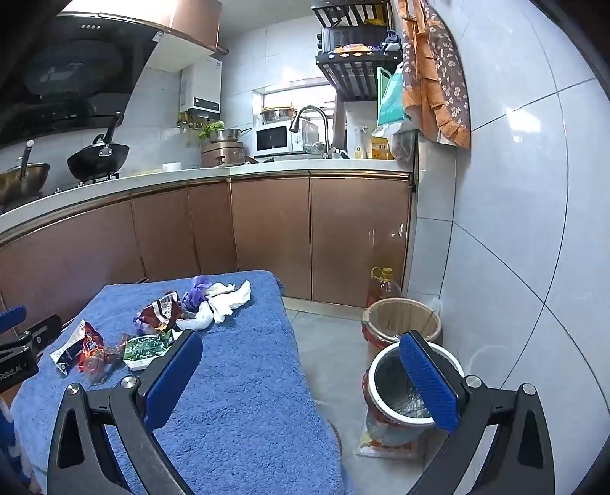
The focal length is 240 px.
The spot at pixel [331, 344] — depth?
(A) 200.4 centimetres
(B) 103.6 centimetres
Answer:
(B)
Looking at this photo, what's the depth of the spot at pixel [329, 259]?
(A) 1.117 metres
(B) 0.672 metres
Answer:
(A)
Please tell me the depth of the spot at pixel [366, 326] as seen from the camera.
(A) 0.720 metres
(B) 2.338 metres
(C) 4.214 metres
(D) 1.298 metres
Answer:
(A)
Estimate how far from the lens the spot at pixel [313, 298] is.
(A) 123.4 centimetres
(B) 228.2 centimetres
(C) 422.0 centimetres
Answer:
(A)
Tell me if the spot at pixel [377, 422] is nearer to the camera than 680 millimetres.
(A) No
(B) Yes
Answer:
(B)
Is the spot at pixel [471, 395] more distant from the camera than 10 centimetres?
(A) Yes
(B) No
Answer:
(B)
